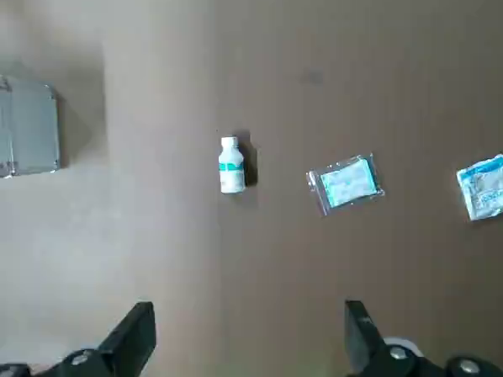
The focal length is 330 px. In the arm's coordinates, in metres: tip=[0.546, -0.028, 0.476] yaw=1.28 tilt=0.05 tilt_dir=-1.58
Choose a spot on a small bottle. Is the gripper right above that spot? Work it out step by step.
Small bottle: pixel (230, 158)
Spot straight below the gripper: (278, 186)
Error right in the image ≈ -0.082 m
Error up in the image ≈ 0.055 m
Image right, in the arm's axes = (cos(yaw), sin(yaw)) = (cos(1.28), sin(1.28)) = (0.287, 0.958)
Image up, in the arm's axes = (-sin(yaw), cos(yaw)) = (-0.958, 0.287)
Move = error right × image right + error up × image up = -0.082 × (0.287, 0.958) + 0.055 × (-0.958, 0.287) = (-0.076, -0.063) m
Target = tip + move = (0.546, -0.028) + (-0.076, -0.063) = (0.470, -0.091) m
Distance to move = √((-0.076)² + (-0.063)²) = 0.099 m
Lined up (within 0.02 m)? 0.099 ≥ 0.02, so no
